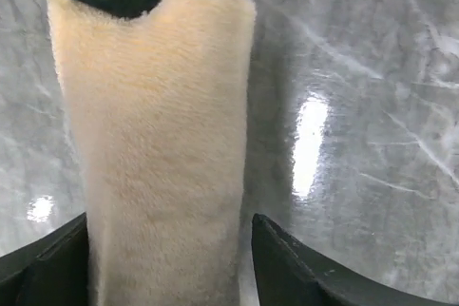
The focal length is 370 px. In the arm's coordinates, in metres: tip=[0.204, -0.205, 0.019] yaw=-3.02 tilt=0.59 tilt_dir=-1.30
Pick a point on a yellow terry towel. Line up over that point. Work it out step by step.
Yellow terry towel: at (153, 84)
Going straight down, the gripper lands at: (176, 220)
Gap right in the picture ≈ -0.001 m
Gap up in the picture ≈ 0.055 m
Picture right, in the arm's axes = (cos(yaw), sin(yaw)) = (cos(-3.02), sin(-3.02)) = (-0.993, -0.121)
Picture up, in the arm's axes = (-sin(yaw), cos(yaw)) = (0.121, -0.993)
Move = gap right * picture right + gap up * picture up = -0.001 * (-0.993, -0.121) + 0.055 * (0.121, -0.993) = (0.008, -0.054) m
New position = tip + move = (0.204, -0.205) + (0.008, -0.054) = (0.212, -0.259) m
Length of the move = sqrt(0.008^2 + (-0.054)^2) = 0.055 m
Already lined up (within 0.02 m)? 0.055 >= 0.02, so no
